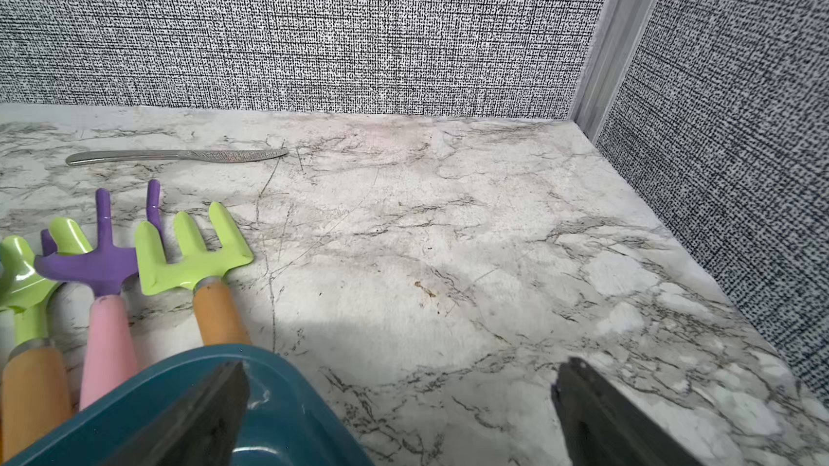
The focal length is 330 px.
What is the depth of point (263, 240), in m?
0.277
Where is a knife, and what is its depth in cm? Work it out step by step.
Location: (230, 156)
Edge pixels: (66, 158), (284, 155)
Apparent size = √((284 - 66)² + (158 - 155)²) = 218 px
Physical size ≈ 23.1 cm
Depth = focal length · physical size / apparent size = 330 · 23.1 / 218 = 35.0 cm
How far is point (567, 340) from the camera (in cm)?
21.8
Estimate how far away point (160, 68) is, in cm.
44.8
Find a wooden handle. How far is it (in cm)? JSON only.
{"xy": [214, 304], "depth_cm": 20.6}
